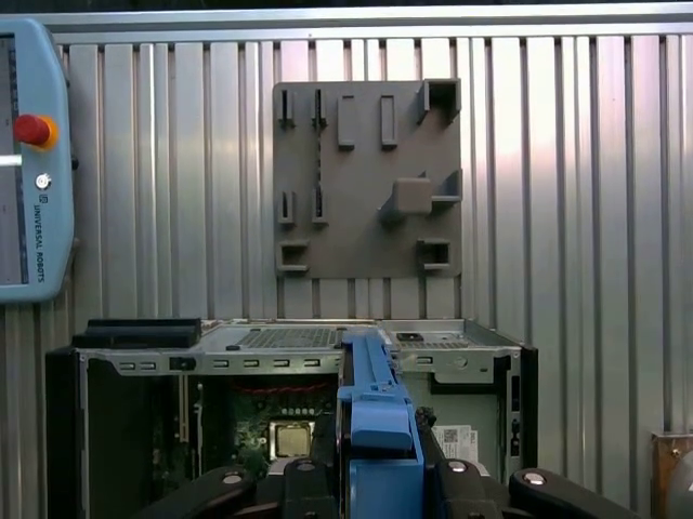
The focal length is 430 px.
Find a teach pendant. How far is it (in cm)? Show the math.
Pixel: (31, 161)
Endpoints: (37, 22), (37, 301)
Size in the image = 301 − 22 = 279 px
Real size ≈ 28.9 cm
Distance = focal length × real size ÷ size in the image = 430 × 28.9 ÷ 279 = 44.5 cm
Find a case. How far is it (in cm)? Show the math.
Pixel: (141, 334)
Endpoints: (80, 334), (200, 334)
Size in the image = 200 − 80 = 120 px
Real size ≈ 9.1 cm
Distance = focal length × real size ÷ size in the image = 430 × 9.1 ÷ 120 = 32.6 cm
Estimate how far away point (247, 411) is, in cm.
46.5
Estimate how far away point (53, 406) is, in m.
0.31
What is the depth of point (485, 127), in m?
0.48
